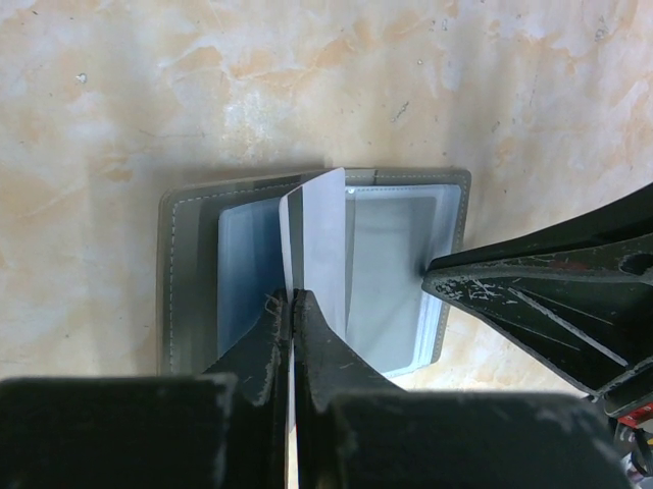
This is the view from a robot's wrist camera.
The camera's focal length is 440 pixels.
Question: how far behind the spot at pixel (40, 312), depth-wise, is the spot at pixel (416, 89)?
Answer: 5.6 cm

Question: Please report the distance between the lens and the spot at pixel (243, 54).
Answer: 14.5 cm

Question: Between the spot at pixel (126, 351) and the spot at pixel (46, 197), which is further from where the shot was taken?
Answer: the spot at pixel (126, 351)

